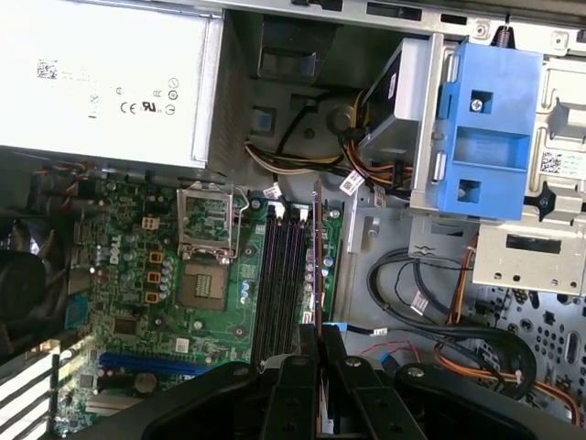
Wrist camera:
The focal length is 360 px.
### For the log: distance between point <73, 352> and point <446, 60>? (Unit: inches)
14.9 inches.

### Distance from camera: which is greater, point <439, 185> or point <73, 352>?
Point <73, 352>.

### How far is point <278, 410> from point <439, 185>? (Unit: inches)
5.5 inches.

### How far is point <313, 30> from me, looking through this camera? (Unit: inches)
7.2 inches.

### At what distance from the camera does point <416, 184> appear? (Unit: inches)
7.1 inches.

